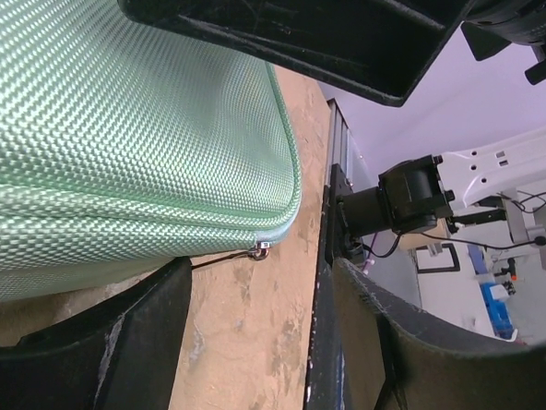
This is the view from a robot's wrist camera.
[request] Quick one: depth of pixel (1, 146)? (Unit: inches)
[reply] 2.4in
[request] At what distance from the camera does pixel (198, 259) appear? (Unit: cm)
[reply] 24.0cm
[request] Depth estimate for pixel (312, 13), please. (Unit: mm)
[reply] 91mm
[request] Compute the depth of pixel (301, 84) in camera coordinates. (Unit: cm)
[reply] 56.3cm
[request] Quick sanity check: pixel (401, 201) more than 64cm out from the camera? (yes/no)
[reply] no
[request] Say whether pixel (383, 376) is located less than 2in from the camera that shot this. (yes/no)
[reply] no
